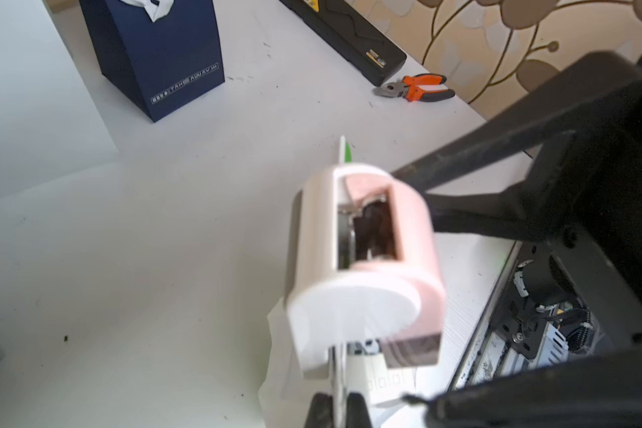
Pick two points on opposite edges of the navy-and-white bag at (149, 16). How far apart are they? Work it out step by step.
Physical size ≈ 13.6 cm
Opposite edges: (88, 29), (212, 3)
Size in the image = √((212 - 88)² + (29 - 3)²) = 127 px
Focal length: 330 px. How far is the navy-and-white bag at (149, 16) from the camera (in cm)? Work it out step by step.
Distance = focal length · physical size / size in the image = 330 · 13.6 / 127 = 35.3 cm
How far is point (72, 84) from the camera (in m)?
0.322
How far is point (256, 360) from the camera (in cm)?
34.8
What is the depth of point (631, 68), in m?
0.104
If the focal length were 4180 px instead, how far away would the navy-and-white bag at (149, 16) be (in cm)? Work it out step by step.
Distance = focal length · physical size / size in the image = 4180 · 13.6 / 127 = 447.6 cm
